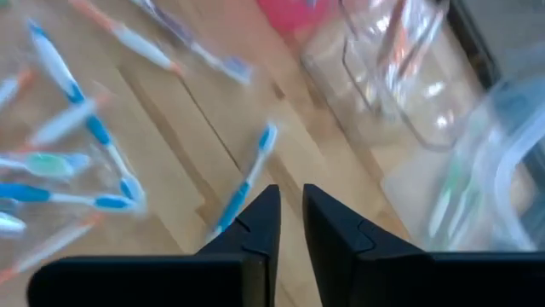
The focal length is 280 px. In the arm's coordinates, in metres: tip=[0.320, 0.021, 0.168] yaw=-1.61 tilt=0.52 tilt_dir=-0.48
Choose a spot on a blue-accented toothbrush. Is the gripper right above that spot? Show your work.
Blue-accented toothbrush: pixel (267, 141)
Where the gripper would land: (240, 187)
Gap right in the picture ≈ 0.027 m
Gap up in the picture ≈ 0.048 m
Picture right, in the arm's axes = (cos(yaw), sin(yaw)) = (cos(-1.61), sin(-1.61)) = (-0.039, -0.999)
Picture up, in the arm's axes = (-sin(yaw), cos(yaw)) = (0.999, -0.039)
Move = gap right × picture right + gap up × picture up = 0.027 × (-0.039, -0.999) + 0.048 × (0.999, -0.039) = (0.047, -0.029) m
New position = tip + move = (0.320, 0.021) + (0.047, -0.029) = (0.367, -0.008) m
Distance to move = √(0.047² + (-0.029)²) = 0.055 m
Lined up (within 0.02 m)? 0.055 ≥ 0.02, so no
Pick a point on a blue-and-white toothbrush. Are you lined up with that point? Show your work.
Blue-and-white toothbrush: pixel (25, 193)
Where the gripper would land: (240, 187)
Gap right in the picture ≈ -0.171 m
Gap up in the picture ≈ -0.004 m
Picture right, in the arm's axes = (cos(yaw), sin(yaw)) = (cos(-1.61), sin(-1.61)) = (-0.039, -0.999)
Picture up, in the arm's axes = (-sin(yaw), cos(yaw)) = (0.999, -0.039)
Move = gap right × picture right + gap up × picture up = -0.171 × (-0.039, -0.999) + (-0.004) × (0.999, -0.039) = (0.003, 0.171) m
New position = tip + move = (0.320, 0.021) + (0.003, 0.171) = (0.323, 0.192) m
Distance to move = √(0.003² + 0.171²) = 0.171 m
Lined up (within 0.02 m)? 0.171 ≥ 0.02, so no
